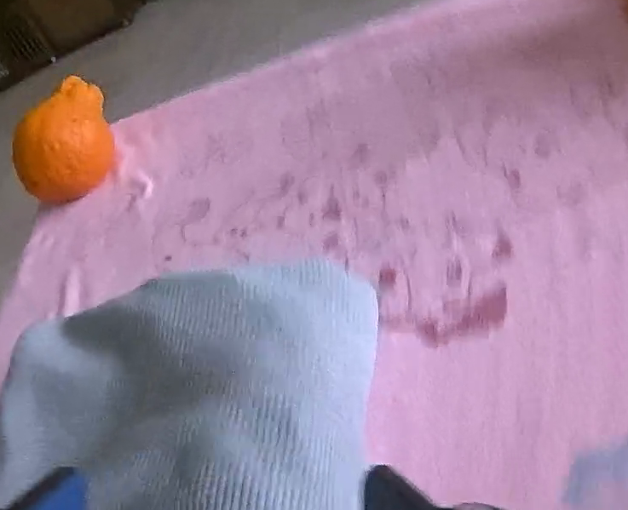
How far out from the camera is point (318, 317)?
287 millimetres

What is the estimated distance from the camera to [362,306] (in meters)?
0.314

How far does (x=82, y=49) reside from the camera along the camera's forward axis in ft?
7.397

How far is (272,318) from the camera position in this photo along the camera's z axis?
28.0 cm

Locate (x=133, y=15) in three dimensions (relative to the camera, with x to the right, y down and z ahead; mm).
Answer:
(-659, -931, 2247)

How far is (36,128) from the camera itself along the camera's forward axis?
53.0 cm

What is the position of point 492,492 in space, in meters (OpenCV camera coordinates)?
(0.081, 0.101, 0.258)

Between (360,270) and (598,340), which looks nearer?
(598,340)

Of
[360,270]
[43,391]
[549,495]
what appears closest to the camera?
[549,495]

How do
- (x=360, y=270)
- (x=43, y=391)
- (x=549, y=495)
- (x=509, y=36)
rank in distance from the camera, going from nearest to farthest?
(x=549, y=495), (x=43, y=391), (x=360, y=270), (x=509, y=36)

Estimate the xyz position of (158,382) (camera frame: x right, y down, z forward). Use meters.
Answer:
(-0.070, 0.057, 0.277)

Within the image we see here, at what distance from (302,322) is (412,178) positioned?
17.5 cm

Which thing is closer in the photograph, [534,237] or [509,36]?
[534,237]

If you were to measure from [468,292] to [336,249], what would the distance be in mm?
94

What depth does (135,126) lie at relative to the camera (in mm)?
630

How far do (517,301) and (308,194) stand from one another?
0.585 ft

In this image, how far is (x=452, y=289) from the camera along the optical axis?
0.343 meters

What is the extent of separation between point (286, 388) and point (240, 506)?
52mm

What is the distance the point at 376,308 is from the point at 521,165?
0.146 meters

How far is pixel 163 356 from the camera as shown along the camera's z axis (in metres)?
0.285

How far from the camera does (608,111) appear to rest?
39.2 cm

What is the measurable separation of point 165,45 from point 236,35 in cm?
29.3
